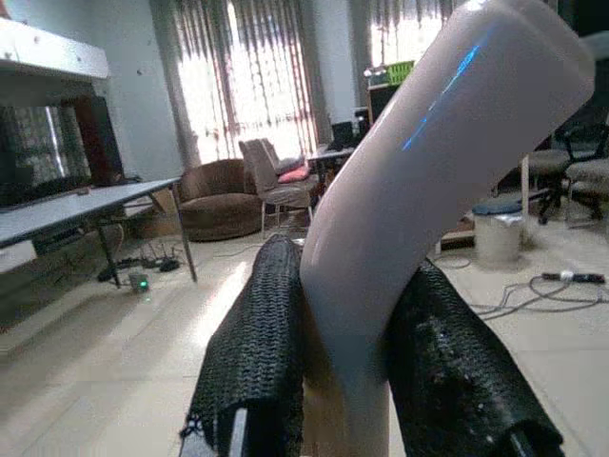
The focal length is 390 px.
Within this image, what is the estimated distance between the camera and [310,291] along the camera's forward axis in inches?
2.93

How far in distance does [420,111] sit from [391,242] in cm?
2.3

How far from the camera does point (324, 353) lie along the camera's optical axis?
7.7cm

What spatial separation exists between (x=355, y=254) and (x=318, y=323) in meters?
0.016

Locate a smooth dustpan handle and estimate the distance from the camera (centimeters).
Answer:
[428, 182], 6.6 centimeters

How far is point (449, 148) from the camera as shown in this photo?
6.5 cm

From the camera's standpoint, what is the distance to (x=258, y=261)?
0.301 feet

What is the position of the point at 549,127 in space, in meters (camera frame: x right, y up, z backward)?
(0.042, 0.017, -0.065)

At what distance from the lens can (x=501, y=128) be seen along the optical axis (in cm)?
6.4

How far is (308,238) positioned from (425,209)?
0.024 m

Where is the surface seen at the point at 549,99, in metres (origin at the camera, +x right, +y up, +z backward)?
(0.041, 0.021, -0.063)

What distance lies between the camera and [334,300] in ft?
0.236

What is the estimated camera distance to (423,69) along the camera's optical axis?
0.223 ft

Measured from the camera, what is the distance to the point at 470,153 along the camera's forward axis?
65 millimetres
